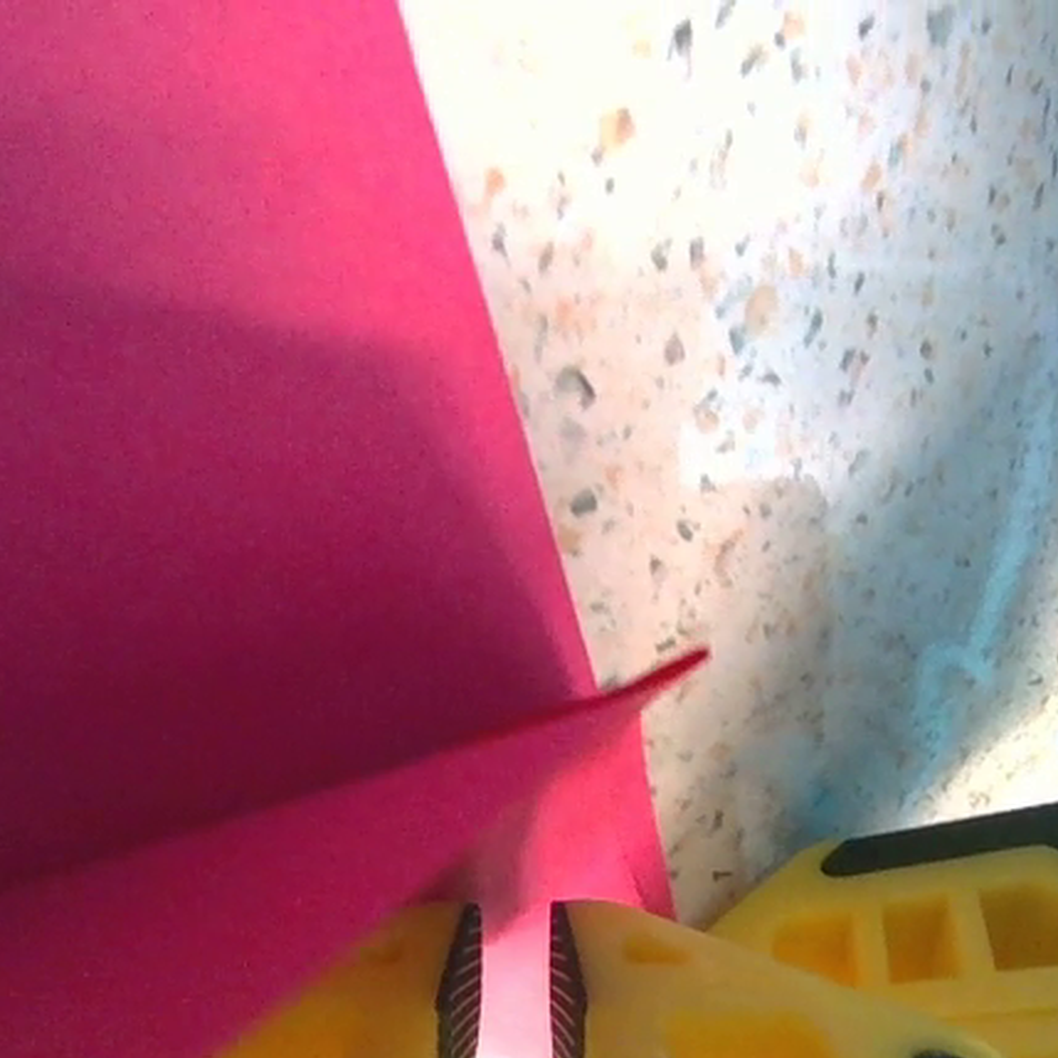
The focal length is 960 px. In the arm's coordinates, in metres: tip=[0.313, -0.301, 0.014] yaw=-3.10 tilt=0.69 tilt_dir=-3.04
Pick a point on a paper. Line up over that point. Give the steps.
Paper: at (129, 524)
Spot straight below the gripper: (499, 932)
Offset right in the picture ≈ -0.028 m
Offset up in the picture ≈ 0.050 m
Picture right, in the arm's axes = (cos(yaw), sin(yaw)) = (cos(-3.10), sin(-3.10)) = (-0.999, -0.042)
Picture up, in the arm's axes = (-sin(yaw), cos(yaw)) = (0.042, -0.999)
Move = offset right × picture right + offset up × picture up = -0.028 × (-0.999, -0.042) + 0.050 × (0.042, -0.999) = (0.030, -0.049) m
New position = tip + move = (0.313, -0.301) + (0.030, -0.049) = (0.343, -0.350) m
Length of the move = √(0.030² + (-0.049)²) = 0.057 m
Lined up to begin with (within 0.02 m)? 0.057 ≥ 0.02, so no
